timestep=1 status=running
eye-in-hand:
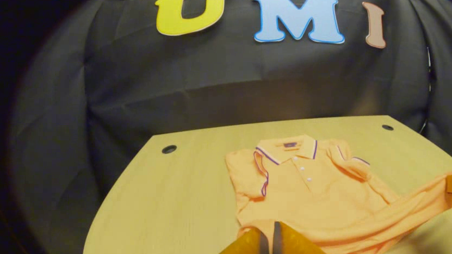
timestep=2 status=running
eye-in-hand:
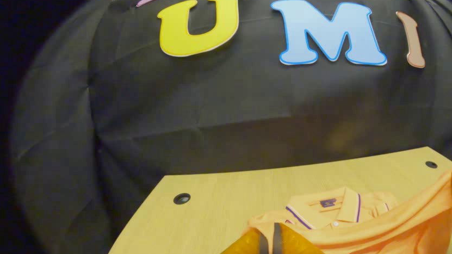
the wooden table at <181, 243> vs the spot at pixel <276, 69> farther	spot at pixel <276, 69>
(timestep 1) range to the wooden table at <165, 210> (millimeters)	332
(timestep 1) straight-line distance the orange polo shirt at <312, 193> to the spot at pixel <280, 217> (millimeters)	95
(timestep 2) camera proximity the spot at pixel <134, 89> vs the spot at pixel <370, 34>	spot at pixel <370, 34>
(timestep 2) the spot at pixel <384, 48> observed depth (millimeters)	350
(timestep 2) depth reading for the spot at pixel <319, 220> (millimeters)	269
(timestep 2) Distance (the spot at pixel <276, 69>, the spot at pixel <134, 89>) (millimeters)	538
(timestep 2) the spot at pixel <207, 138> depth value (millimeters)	603
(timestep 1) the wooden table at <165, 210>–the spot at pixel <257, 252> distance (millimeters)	316
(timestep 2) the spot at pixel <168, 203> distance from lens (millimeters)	472
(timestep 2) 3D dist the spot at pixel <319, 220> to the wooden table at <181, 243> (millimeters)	316
